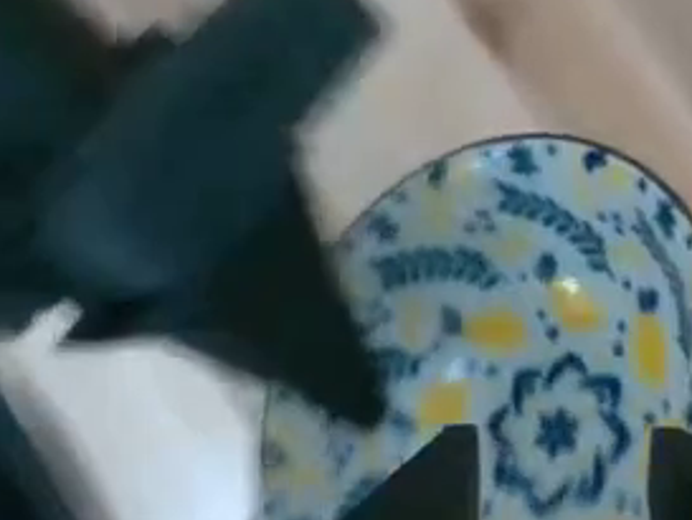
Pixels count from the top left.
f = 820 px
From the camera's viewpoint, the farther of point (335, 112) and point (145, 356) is point (145, 356).
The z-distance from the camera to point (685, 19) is 24.5 cm.
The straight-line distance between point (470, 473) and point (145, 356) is 32.1 cm.
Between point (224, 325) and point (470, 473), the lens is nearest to point (470, 473).
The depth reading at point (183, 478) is 39.0 cm.
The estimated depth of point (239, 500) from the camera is 37.3 cm.
